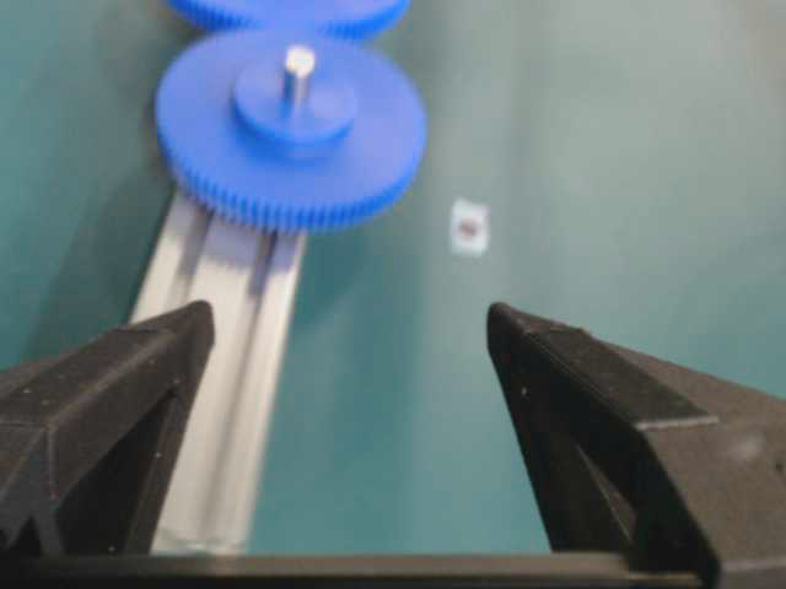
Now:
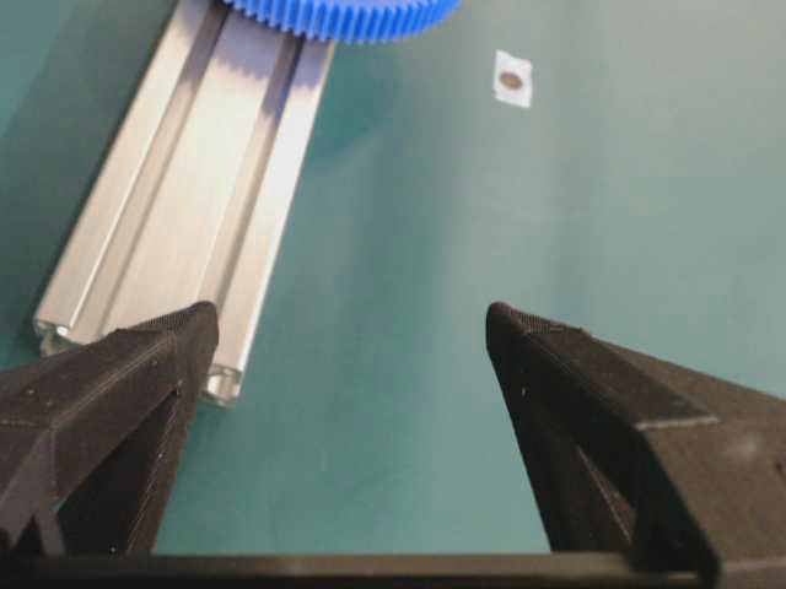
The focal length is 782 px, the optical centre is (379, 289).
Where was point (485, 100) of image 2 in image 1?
[445, 250]
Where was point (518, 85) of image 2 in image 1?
[474, 232]
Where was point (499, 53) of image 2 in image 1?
[455, 207]
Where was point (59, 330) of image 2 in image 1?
hidden
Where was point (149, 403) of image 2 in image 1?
on the gripper
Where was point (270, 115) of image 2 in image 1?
[254, 298]
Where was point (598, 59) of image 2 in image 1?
[549, 194]
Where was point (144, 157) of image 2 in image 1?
hidden
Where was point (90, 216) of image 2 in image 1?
hidden
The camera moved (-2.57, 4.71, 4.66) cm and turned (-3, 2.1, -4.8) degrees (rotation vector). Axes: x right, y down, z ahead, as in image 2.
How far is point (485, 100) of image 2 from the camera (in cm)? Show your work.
Same point in image 1: (445, 250)
Lens distortion: small
Without the rotation = (445, 250) rotated by (3, -2.1, 4.8) degrees = (421, 213)
Parallax in y = 213 - 100 = 113 px
Pixels from centre = 213 - 289 = -76 px
Depth = (focal length * move down - pixels from centre * move ahead) / parallax = (782 * 4.71 - (-76) * 4.66) / 113 = (3683.22 - (-354.16)) / 113 = 4037.38 / 113 = 35.7 cm
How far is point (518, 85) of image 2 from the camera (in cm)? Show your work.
Same point in image 1: (474, 232)
Lens distortion: small
Without the rotation = (474, 232) rotated by (3, -2.1, 4.8) degrees = (452, 198)
Parallax in y = 198 - 85 = 113 px
Pixels from centre = 198 - 289 = -91 px
Depth = (focal length * move down - pixels from centre * move ahead) / parallax = (782 * 4.71 - (-91) * 4.66) / 113 = (3683.22 - (-424.06)) / 113 = 4107.28 / 113 = 36.3 cm
